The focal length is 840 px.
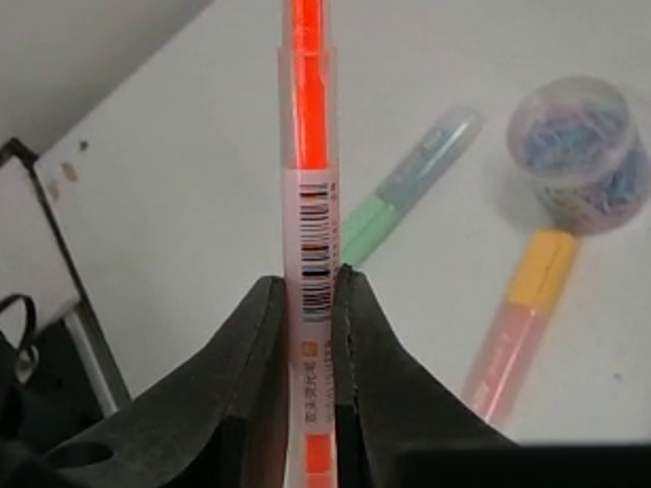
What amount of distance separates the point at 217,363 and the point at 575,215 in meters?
0.327

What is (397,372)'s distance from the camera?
0.326 ft

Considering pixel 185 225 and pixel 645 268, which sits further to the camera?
pixel 185 225

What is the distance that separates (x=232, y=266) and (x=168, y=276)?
0.166ft

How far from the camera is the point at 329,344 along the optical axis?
121mm

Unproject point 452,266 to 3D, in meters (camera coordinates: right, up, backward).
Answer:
(0.067, -0.011, -0.443)

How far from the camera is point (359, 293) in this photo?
13.4 cm

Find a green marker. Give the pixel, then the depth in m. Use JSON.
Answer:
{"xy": [410, 189], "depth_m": 0.472}

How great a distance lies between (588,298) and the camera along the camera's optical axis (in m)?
0.397

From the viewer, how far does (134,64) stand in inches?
28.74

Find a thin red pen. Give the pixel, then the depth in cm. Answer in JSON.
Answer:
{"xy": [308, 115], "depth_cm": 14.1}

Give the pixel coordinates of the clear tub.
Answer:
(579,147)

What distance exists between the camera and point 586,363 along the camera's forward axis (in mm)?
382

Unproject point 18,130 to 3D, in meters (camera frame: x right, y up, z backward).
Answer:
(-0.264, 0.098, -0.720)

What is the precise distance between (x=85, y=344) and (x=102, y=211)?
109 millimetres

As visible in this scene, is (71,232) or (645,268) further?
(71,232)

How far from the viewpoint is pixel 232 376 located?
0.098 meters

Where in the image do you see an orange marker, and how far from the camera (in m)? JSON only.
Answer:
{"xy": [522, 306], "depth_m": 0.398}

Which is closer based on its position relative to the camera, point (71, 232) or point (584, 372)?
point (584, 372)

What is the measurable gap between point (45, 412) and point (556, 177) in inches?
11.87

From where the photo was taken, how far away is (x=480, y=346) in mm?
413
